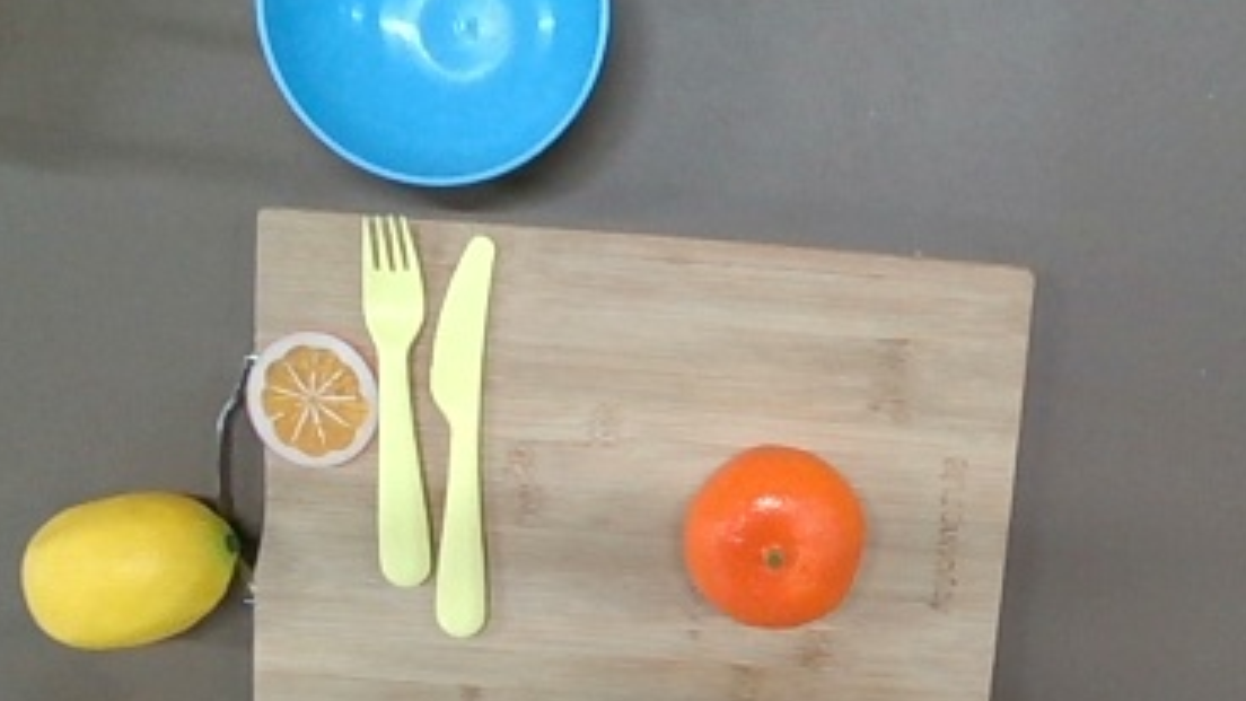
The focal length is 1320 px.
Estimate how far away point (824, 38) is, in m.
0.554
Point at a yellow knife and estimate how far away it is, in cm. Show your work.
Position in the image: (458, 350)
Edge pixels: (455, 635), (463, 255)
Span in the image = sqrt((463 - 455)^2 + (635 - 255)^2) = 380 px
Actual span: about 16.6 cm
Depth = focal length * actual span / span in the image = 1320 * 16.6 / 380 = 57.7 cm
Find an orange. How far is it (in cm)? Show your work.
Position in the image: (773, 526)
Edge pixels: (711, 603), (841, 474)
Span in the image = sqrt((841 - 711)^2 + (603 - 474)^2) = 183 px
Actual span: about 7.4 cm
Depth = focal length * actual span / span in the image = 1320 * 7.4 / 183 = 53.4 cm
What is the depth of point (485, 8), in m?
0.541
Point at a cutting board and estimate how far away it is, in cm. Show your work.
Position in the image: (645, 357)
Edge pixels: (264, 473), (1007, 534)
Span in the image = sqrt((1007 - 264)^2 + (534 - 473)^2) = 745 px
Actual span: about 32.6 cm
Depth = focal length * actual span / span in the image = 1320 * 32.6 / 745 = 57.8 cm
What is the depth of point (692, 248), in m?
0.558
